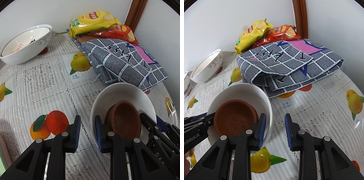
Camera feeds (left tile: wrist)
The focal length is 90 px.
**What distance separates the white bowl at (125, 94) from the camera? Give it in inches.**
approximately 5.5 in

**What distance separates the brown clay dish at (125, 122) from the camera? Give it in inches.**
approximately 5.0 in

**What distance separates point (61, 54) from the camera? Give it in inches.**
approximately 8.9 in

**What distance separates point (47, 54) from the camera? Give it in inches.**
approximately 8.7 in

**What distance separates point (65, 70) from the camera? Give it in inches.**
approximately 7.9 in

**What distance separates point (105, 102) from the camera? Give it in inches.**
approximately 5.1 in

